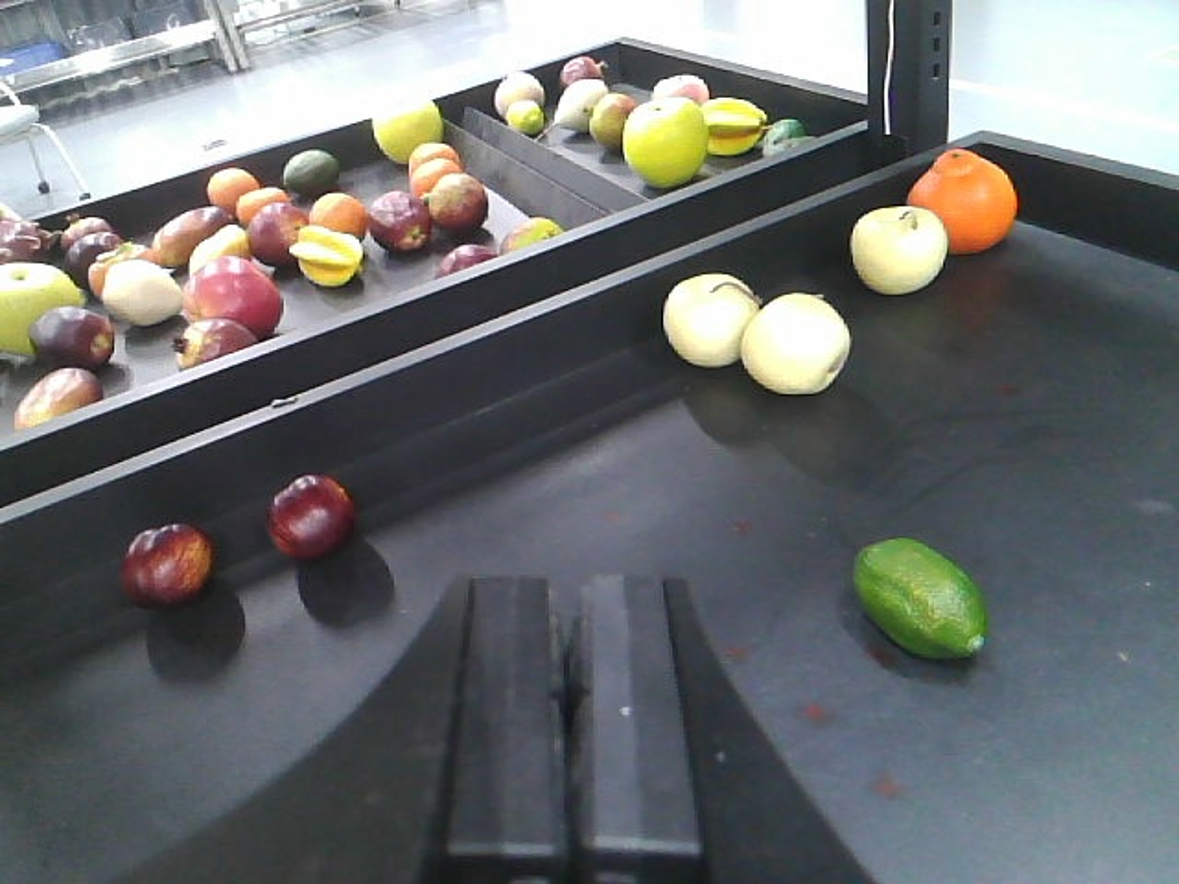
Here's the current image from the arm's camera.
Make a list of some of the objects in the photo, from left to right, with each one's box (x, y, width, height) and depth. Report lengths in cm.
black tray: [0, 133, 1179, 751]; 65.5 cm
black tray: [0, 41, 877, 462]; 88.0 cm
red apple: [122, 523, 92, 85]; 65.8 cm
red apple: [173, 317, 85, 51]; 90.0 cm
red apple: [182, 256, 102, 83]; 98.3 cm
orange fruit: [206, 168, 56, 46]; 136.0 cm
orange fruit: [234, 186, 57, 41]; 129.1 cm
red apple: [247, 201, 62, 66]; 115.8 cm
red apple: [267, 475, 89, 85]; 67.1 cm
orange fruit: [309, 192, 59, 47]; 116.4 cm
red apple: [368, 190, 65, 62]; 113.8 cm
green apple: [372, 99, 72, 65]; 141.8 cm
orange fruit: [407, 142, 55, 33]; 127.1 cm
orange fruit: [409, 157, 53, 40]; 121.2 cm
red apple: [426, 173, 62, 63]; 114.6 cm
green apple: [499, 217, 65, 37]; 96.8 cm
green apple: [623, 98, 86, 90]; 112.5 cm
orange fruit: [906, 147, 111, 107]; 84.9 cm

